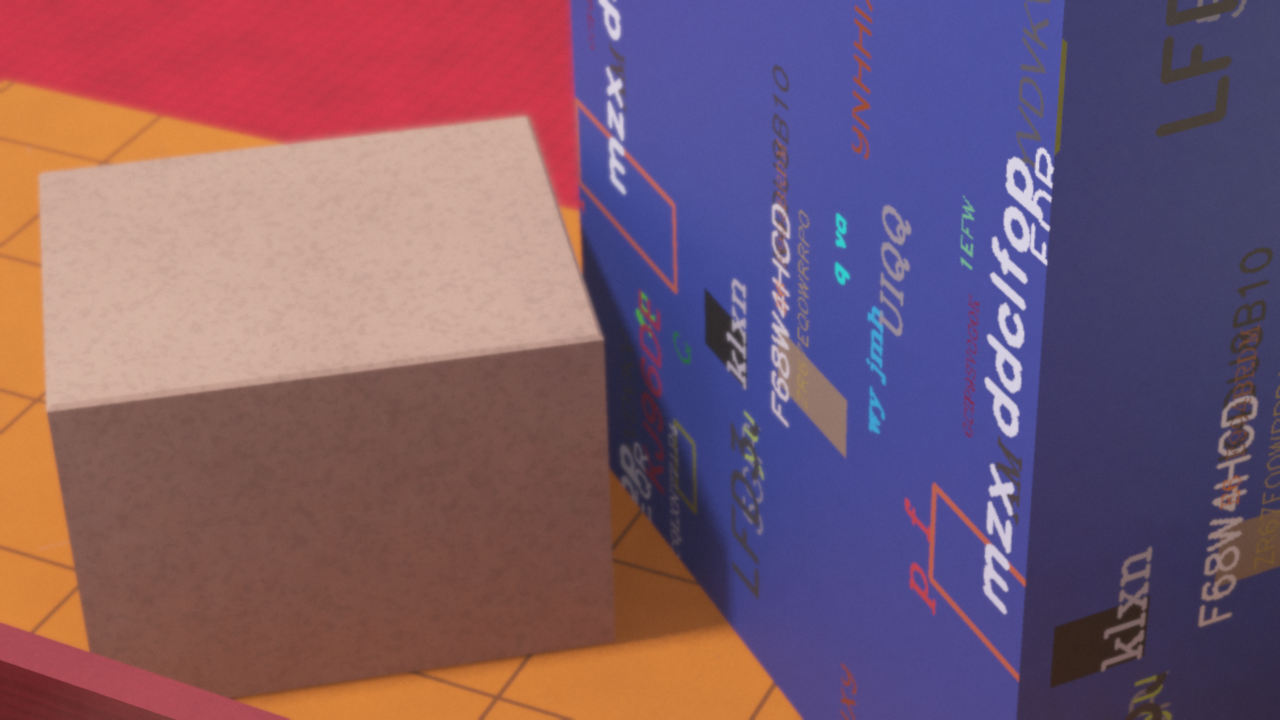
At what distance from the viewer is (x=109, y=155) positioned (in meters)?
0.66

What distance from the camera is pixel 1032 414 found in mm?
378

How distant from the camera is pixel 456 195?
0.51m

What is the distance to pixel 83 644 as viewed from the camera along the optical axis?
511mm

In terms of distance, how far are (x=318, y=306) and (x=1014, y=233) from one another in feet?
0.50

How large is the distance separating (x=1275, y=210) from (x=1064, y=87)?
45 millimetres

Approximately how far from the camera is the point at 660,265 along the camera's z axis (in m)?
0.49

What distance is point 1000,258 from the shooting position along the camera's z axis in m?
0.38

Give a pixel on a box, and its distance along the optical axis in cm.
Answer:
(327, 409), 46.6 cm

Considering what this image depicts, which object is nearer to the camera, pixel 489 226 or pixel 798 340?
pixel 798 340

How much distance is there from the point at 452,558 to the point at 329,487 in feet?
0.09

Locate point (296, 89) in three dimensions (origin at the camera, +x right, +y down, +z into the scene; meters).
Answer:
(-0.284, -0.224, 2.299)

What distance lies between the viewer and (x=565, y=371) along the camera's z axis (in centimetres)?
47.2

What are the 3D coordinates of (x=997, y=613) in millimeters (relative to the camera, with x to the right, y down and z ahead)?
(52, 37, 404)

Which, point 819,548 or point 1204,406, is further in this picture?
point 819,548

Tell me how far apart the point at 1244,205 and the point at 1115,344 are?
0.03 metres

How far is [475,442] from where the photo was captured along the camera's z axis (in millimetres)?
476
